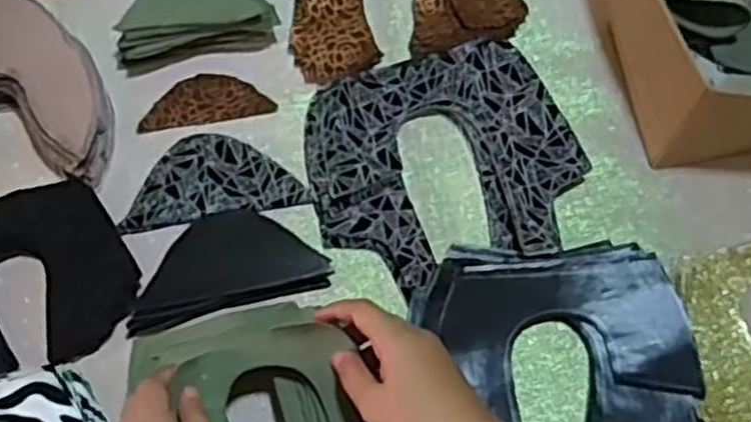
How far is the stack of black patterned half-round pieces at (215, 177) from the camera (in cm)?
62.0
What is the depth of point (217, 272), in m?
0.58
